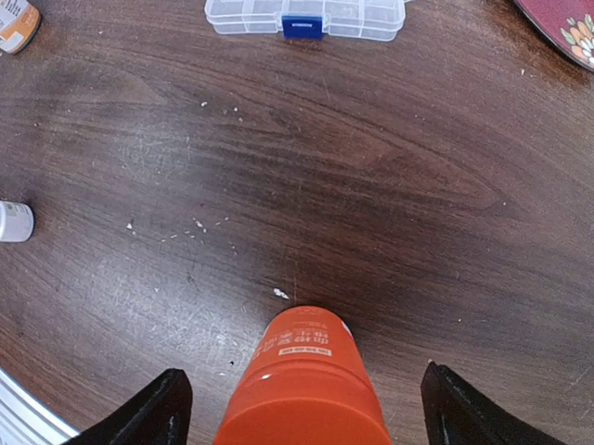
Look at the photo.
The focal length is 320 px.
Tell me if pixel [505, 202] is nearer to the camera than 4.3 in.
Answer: nope
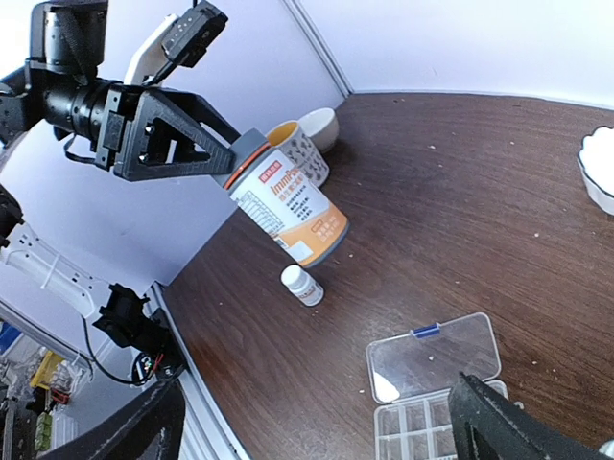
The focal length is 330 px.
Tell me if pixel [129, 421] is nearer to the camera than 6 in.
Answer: yep
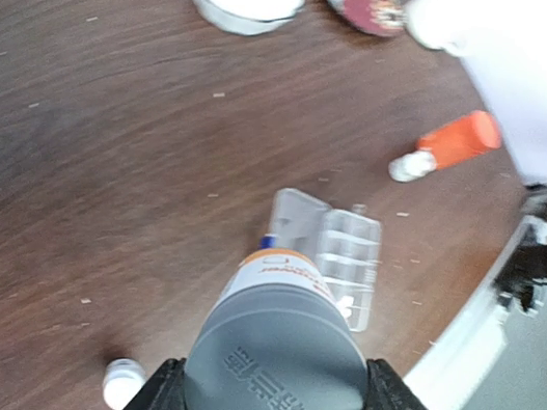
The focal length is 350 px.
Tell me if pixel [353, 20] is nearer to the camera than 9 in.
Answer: nope
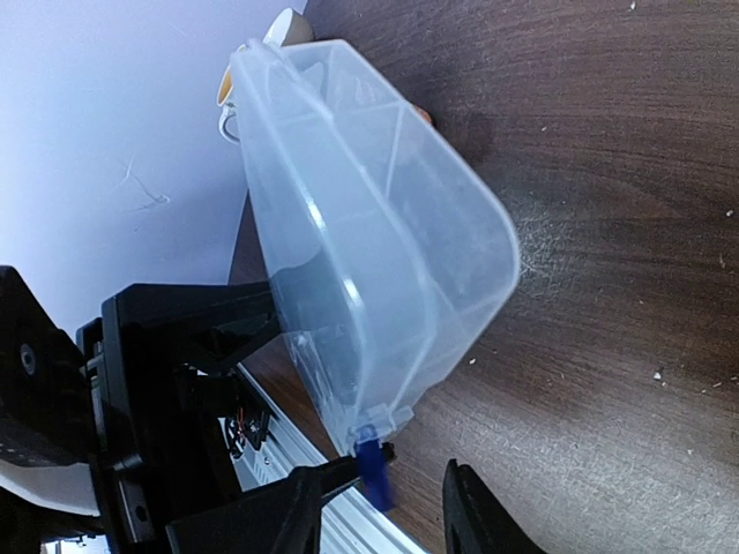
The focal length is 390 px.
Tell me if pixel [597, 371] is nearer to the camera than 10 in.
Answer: yep
